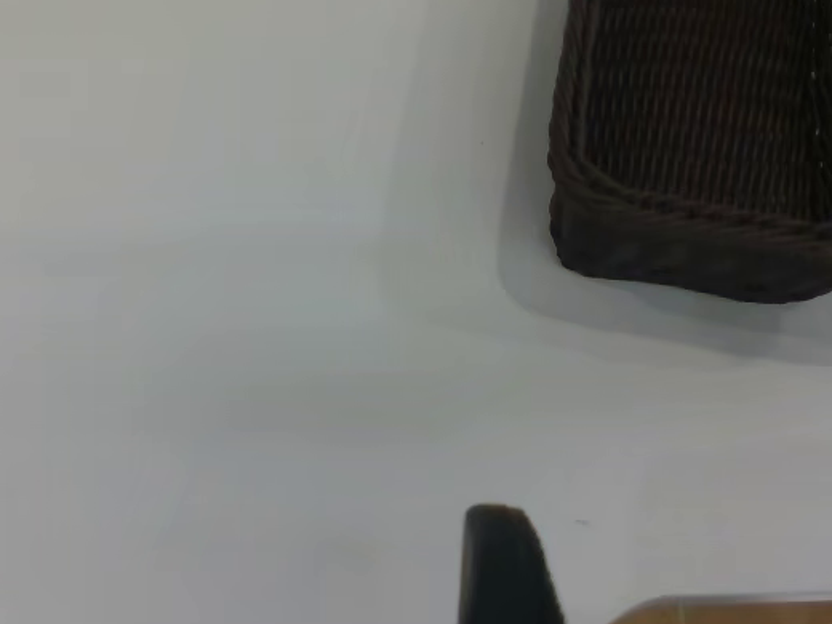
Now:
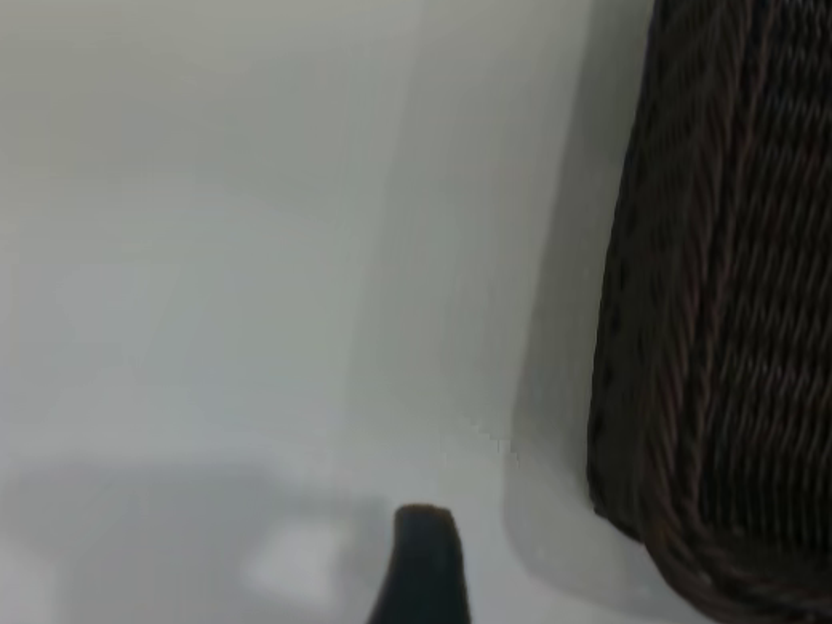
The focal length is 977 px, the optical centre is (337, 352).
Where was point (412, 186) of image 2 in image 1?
[420, 86]
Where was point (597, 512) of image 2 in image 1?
[564, 267]
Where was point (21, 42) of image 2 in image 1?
[167, 28]
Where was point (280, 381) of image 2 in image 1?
[337, 203]
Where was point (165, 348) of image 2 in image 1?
[261, 187]
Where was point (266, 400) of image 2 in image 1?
[328, 214]
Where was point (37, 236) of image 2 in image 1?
[178, 130]
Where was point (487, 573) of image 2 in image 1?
[488, 311]
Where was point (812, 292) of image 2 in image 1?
[704, 118]
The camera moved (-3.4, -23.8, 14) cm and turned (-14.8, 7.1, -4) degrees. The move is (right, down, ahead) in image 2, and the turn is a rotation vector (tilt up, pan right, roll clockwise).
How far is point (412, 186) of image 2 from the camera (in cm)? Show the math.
Same point in image 1: (420, 86)
Lens distortion: small
Corrected for the turn = (420, 86) rotated by (14.8, -7.1, 4) degrees = (330, -208)
Disparity in y = -208 − 186 = -394 px
Pixels from centre = -208 − 352 = -560 px
Depth = (focal length × move down − pixels from centre × move ahead) / disparity = (977 × (-23.8) − (-560) × 14) / (-394) = (-23252.6 − (-7840)) / (-394) = -15412.6 / (-394) = 39.1 cm
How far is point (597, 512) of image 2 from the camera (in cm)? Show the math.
Same point in image 1: (564, 267)
Lens distortion: small
Corrected for the turn = (564, 267) rotated by (14.8, -7.1, 4) degrees = (462, 18)
Disparity in y = 18 − 512 = -494 px
Pixels from centre = 18 − 352 = -334 px
Depth = (focal length × move down − pixels from centre × move ahead) / disparity = (977 × (-23.8) − (-334) × 14) / (-494) = (-23252.6 − (-4676)) / (-494) = -18576.6 / (-494) = 37.6 cm
